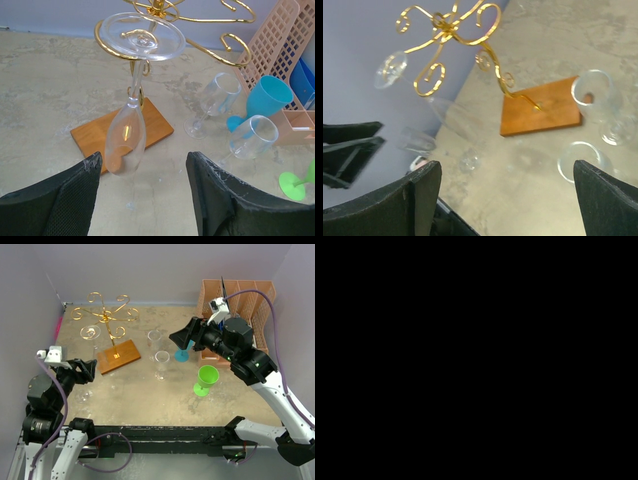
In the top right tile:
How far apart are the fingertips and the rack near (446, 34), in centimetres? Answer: 29.2 cm
